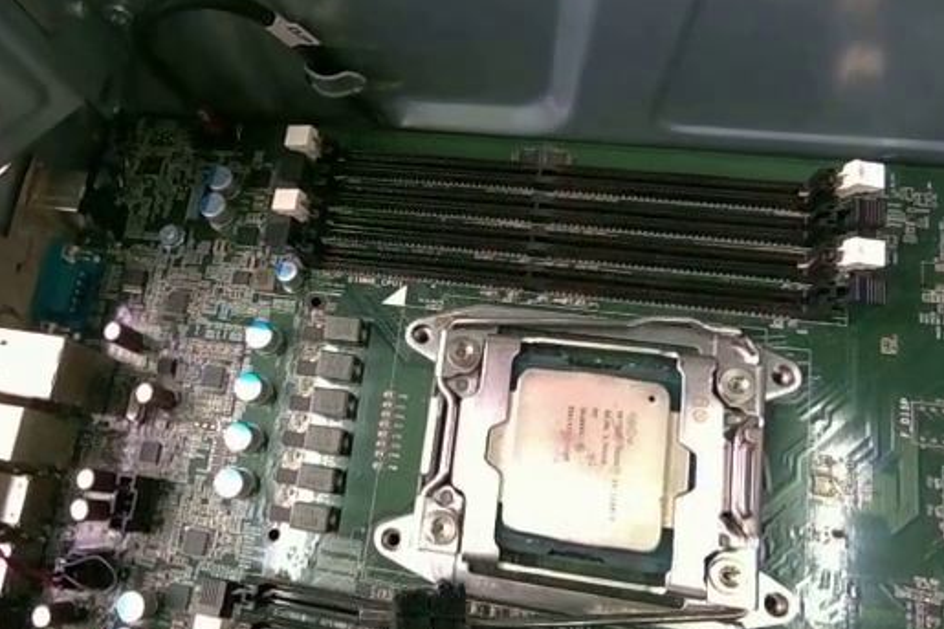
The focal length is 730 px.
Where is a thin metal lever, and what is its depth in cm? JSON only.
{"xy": [649, 617], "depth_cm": 17.5}
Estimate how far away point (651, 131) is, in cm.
20.3
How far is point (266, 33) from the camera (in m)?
0.189
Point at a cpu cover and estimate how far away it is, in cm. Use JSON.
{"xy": [598, 338], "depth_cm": 19.3}
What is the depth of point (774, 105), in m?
0.184
